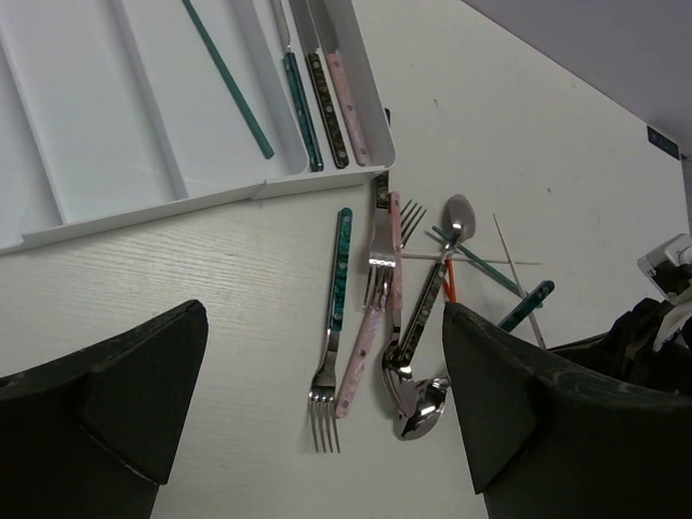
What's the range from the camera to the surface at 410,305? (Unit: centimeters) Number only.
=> 42.2
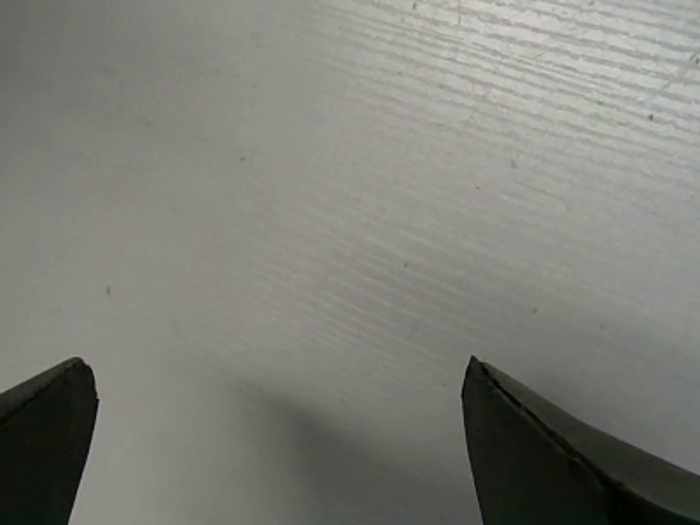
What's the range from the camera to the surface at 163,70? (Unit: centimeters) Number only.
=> 23.3
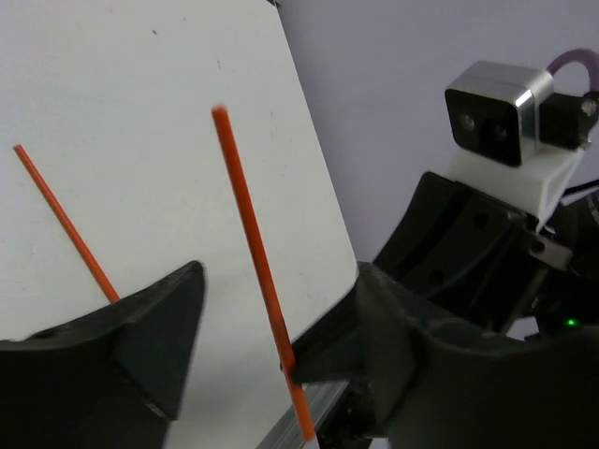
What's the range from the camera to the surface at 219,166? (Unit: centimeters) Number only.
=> 46.1
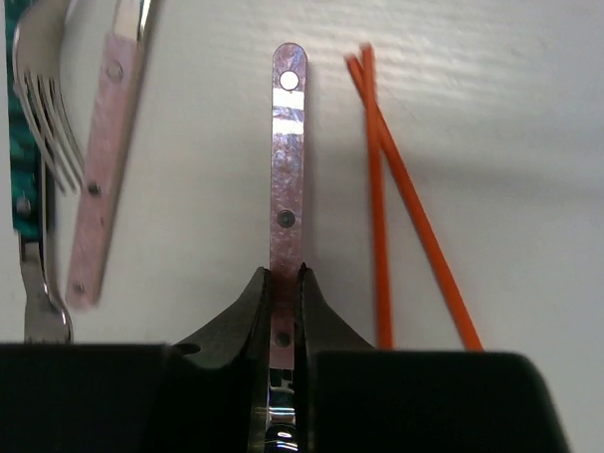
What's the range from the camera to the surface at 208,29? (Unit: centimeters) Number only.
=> 14.3
